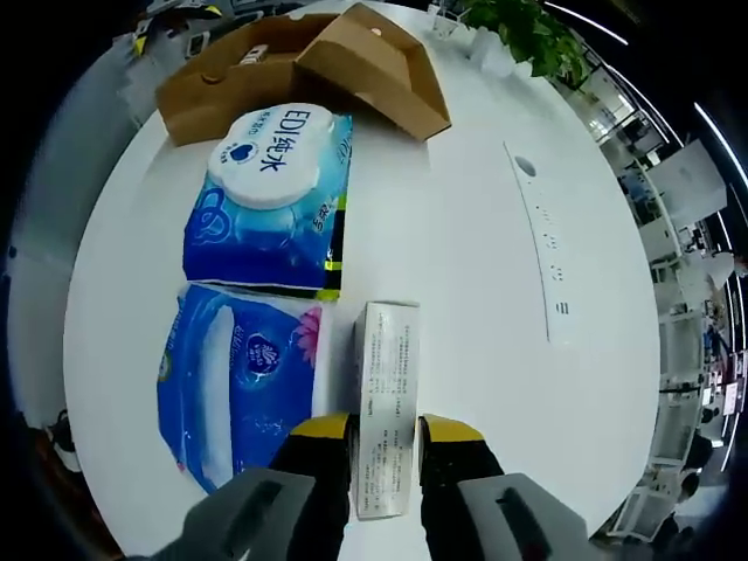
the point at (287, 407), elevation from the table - 54 mm.
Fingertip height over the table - 46 mm.
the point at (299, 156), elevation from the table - 69 mm.
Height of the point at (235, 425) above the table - 61 mm.
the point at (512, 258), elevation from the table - 0 mm.
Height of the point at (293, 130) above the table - 67 mm.
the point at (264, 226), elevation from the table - 60 mm.
